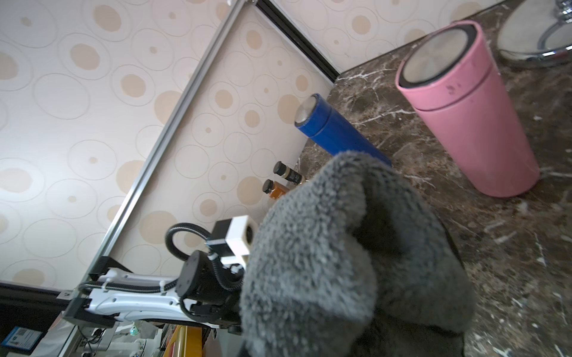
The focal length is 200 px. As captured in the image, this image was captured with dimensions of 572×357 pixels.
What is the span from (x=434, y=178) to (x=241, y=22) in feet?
2.33

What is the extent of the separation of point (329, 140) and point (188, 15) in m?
0.60

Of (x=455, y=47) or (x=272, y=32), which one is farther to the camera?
(x=272, y=32)

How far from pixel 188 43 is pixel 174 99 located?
16.5 cm

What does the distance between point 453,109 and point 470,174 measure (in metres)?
0.13

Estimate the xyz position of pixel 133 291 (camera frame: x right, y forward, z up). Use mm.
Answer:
(-259, 339, -181)

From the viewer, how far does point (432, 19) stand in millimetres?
488

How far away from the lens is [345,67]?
772 millimetres

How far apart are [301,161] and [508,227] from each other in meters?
0.54

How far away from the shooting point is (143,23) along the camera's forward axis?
1.831ft

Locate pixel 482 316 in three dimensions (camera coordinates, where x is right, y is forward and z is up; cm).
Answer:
(23.4, 23.5, -15.4)

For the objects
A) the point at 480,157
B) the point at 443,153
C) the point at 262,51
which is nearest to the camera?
the point at 480,157

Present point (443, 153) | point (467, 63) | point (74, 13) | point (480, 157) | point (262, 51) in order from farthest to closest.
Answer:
point (262, 51) → point (74, 13) → point (443, 153) → point (480, 157) → point (467, 63)

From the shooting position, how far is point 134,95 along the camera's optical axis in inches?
22.50

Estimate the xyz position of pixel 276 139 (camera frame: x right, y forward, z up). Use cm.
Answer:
(-3.3, 77.5, 13.7)

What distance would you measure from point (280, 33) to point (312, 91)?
22.4cm

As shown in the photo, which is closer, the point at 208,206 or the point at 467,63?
the point at 467,63

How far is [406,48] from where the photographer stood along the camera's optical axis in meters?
0.54

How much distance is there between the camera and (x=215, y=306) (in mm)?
270

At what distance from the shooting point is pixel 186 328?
0.79 meters

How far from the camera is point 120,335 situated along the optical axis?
3.443 feet

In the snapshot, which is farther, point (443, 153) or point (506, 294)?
point (443, 153)

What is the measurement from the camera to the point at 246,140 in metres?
0.73
